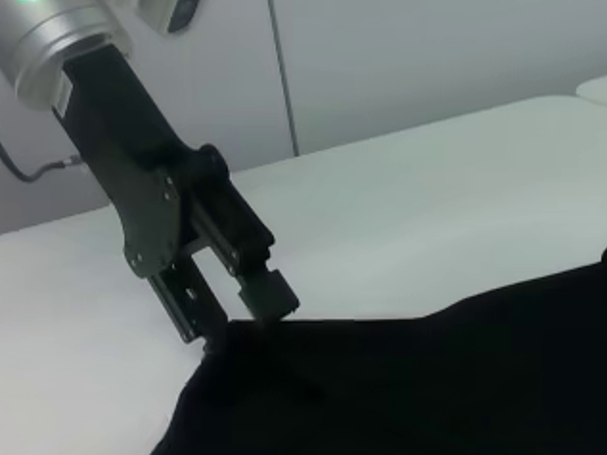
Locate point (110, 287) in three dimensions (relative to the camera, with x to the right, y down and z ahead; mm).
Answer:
(-109, 34, 667)

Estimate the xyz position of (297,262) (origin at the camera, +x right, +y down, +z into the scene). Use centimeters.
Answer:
(-0.3, 2.0, 65.4)

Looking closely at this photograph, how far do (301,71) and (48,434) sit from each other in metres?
0.455

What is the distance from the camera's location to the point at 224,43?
886 millimetres

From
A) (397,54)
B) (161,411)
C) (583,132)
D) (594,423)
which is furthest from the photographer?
(397,54)

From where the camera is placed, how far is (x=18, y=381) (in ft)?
1.881

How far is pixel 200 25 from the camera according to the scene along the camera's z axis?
87.6cm

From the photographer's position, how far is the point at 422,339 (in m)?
0.521

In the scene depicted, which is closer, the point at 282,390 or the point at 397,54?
the point at 282,390

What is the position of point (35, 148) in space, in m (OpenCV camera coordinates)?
(-0.197, -0.059, 0.868)

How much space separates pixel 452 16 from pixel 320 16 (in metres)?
0.110

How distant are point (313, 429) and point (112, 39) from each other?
20.3 centimetres

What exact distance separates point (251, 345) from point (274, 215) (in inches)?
8.28

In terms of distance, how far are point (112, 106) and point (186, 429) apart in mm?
143

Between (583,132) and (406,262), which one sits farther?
(583,132)

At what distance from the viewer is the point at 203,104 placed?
0.898 meters

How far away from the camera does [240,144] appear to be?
3.002 feet

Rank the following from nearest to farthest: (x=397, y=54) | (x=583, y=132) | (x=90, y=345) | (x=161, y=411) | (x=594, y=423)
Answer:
(x=594, y=423) < (x=161, y=411) < (x=90, y=345) < (x=583, y=132) < (x=397, y=54)

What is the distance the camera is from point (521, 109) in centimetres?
86.6

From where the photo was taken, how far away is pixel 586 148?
75.9 cm

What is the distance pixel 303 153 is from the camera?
92.9 cm

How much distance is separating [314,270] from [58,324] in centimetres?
13.9
